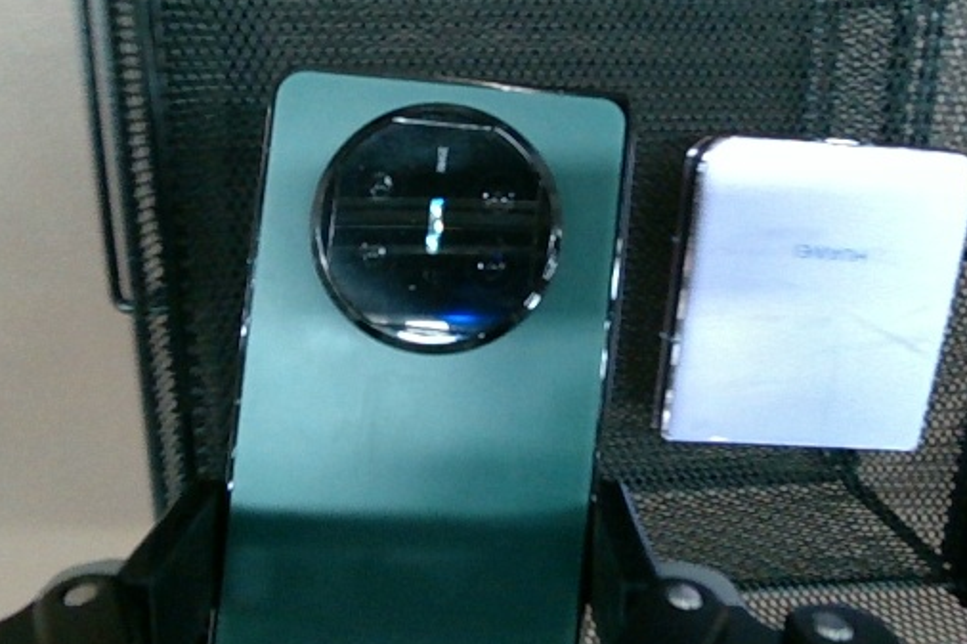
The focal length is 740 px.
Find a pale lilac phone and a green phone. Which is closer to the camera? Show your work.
Pale lilac phone: pixel (818, 293), depth ≈ 19.4 cm
Green phone: pixel (417, 411), depth ≈ 13.7 cm
Depths: 13.7 < 19.4
Closer to the camera: green phone
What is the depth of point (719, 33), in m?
0.319
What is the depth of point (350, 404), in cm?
13.8
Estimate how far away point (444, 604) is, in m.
0.136
